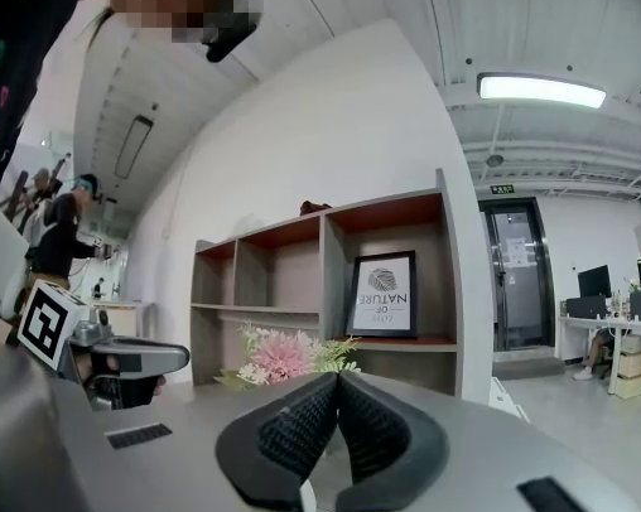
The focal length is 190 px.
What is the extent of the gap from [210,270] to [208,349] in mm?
321

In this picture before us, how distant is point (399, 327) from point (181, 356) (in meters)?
0.36

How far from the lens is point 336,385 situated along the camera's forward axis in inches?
3.60

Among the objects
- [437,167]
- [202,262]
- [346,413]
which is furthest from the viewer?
[202,262]

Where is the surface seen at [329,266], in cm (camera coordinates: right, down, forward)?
(2.0, 2.3, 41.1)

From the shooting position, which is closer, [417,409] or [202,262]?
[417,409]

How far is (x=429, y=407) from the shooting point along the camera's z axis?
0.05 m

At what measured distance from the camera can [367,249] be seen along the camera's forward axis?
470 millimetres

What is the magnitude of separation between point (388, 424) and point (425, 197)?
1.234 ft

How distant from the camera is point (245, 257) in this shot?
0.58 metres

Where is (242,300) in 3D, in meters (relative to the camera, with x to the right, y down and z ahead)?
(-0.238, 0.133, 0.553)

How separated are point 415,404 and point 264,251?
2.032 ft

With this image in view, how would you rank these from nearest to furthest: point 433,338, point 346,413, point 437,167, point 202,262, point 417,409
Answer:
1. point 417,409
2. point 346,413
3. point 433,338
4. point 437,167
5. point 202,262

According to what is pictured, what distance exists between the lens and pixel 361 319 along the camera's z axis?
0.39 metres

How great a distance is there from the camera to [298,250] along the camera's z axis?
576 mm

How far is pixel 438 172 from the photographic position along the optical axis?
1.075 feet

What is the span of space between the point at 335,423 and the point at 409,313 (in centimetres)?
31.6

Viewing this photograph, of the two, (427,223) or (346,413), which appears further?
(427,223)

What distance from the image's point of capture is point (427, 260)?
0.40m

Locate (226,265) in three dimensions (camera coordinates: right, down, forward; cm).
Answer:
(-38.5, 3.4, 74.5)

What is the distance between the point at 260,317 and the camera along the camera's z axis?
59.7 centimetres

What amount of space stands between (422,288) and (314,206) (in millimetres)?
313

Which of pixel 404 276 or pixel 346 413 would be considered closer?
pixel 346 413
